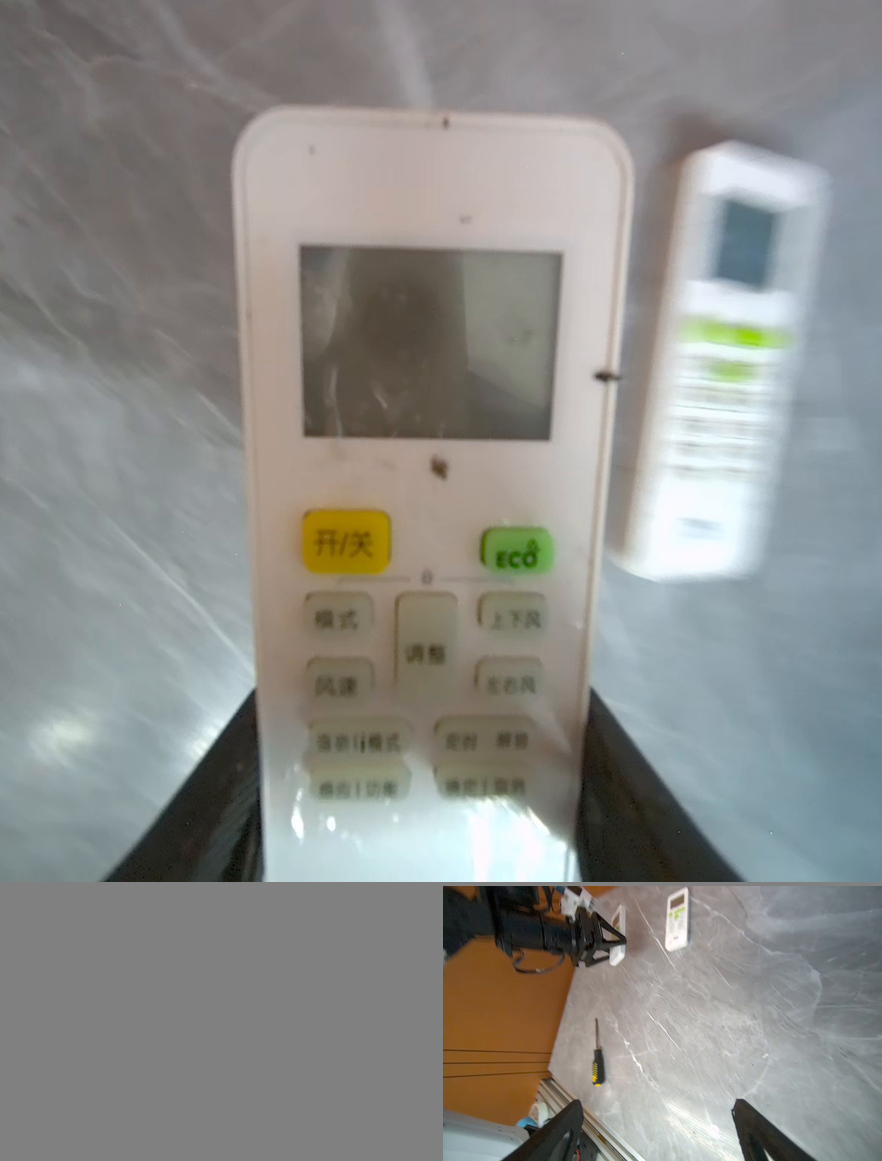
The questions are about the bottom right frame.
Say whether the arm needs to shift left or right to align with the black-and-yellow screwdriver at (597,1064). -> left
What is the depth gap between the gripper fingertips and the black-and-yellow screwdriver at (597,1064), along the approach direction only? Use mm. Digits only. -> 261
